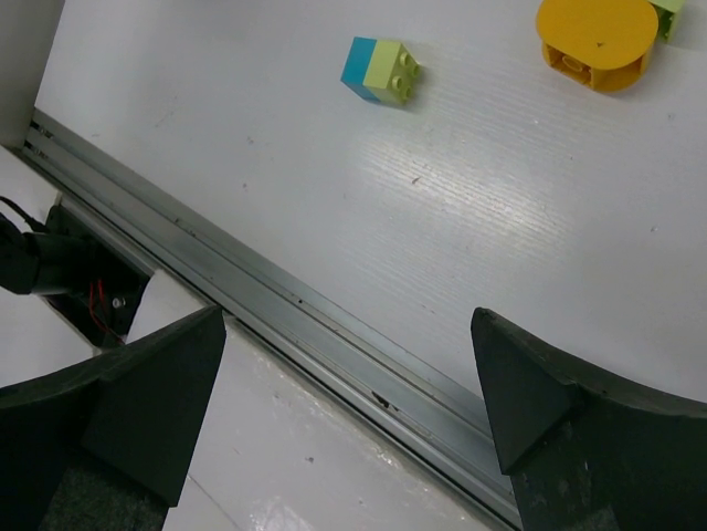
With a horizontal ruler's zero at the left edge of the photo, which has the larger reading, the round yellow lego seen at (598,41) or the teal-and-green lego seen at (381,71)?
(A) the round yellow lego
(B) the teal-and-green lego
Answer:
A
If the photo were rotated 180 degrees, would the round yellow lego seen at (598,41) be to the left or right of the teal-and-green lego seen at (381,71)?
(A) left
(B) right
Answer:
A
